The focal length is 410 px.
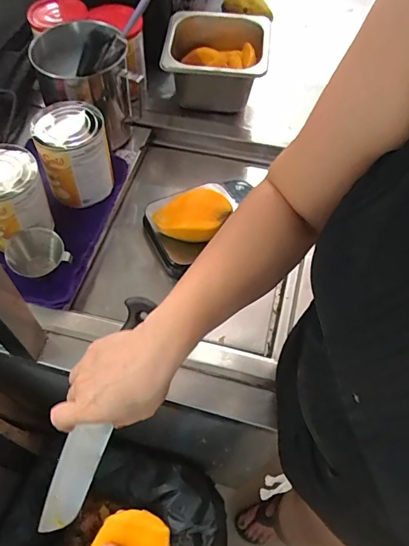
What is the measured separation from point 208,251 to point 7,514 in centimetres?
65.6

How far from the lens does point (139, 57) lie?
2.509ft

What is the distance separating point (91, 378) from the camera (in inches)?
12.72

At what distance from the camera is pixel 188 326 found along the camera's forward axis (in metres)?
0.319

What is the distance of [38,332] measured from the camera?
1.689 ft

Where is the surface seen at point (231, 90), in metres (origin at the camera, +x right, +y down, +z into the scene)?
(0.041, -0.301, 0.743)

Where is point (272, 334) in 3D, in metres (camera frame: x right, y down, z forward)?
(0.093, 0.087, 0.577)

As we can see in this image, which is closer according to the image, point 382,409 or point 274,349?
point 382,409

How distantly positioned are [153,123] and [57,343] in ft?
1.458

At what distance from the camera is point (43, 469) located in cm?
71.8

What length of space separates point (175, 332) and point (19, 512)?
0.621m

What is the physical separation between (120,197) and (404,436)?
0.552 m

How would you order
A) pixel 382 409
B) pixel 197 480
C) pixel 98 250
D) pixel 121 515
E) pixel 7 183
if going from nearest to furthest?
1. pixel 382 409
2. pixel 121 515
3. pixel 7 183
4. pixel 98 250
5. pixel 197 480

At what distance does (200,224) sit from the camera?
0.575 metres

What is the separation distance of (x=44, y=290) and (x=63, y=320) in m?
0.047

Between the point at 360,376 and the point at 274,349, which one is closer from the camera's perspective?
the point at 360,376

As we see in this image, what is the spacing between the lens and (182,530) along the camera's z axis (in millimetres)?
676

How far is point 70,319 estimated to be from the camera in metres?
0.529

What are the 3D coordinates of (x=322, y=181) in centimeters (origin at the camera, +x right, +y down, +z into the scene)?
(8.3, -6.4, 31.7)

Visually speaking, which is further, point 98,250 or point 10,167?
point 98,250

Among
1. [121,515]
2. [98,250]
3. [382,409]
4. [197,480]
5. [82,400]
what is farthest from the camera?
[197,480]

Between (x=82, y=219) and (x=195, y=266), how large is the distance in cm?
33.9

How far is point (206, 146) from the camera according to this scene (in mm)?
773
